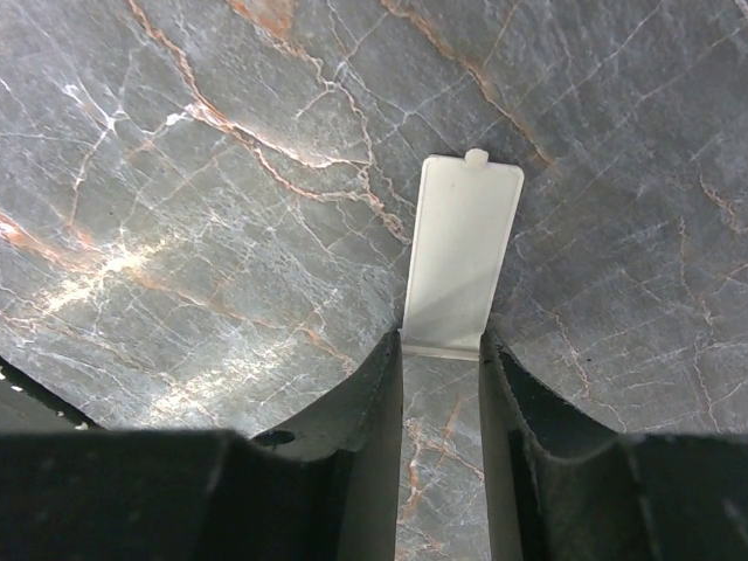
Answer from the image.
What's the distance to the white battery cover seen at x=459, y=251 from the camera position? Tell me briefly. 13.3 cm, roughly.
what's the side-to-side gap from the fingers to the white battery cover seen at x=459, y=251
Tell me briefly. Estimate: 0.5 cm to the right.
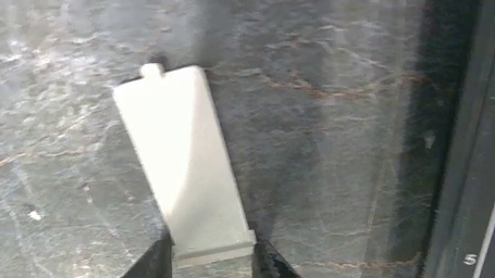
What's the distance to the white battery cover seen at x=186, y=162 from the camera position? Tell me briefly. 13.3 cm, roughly.
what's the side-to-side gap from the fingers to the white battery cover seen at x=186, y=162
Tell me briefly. Estimate: 0.7 cm to the left.
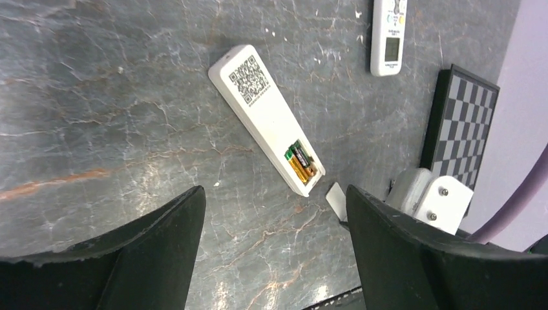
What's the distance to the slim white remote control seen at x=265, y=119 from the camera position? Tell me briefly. 21.8 cm, roughly.
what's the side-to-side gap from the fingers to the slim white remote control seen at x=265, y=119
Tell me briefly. Estimate: 0.8 cm to the left.
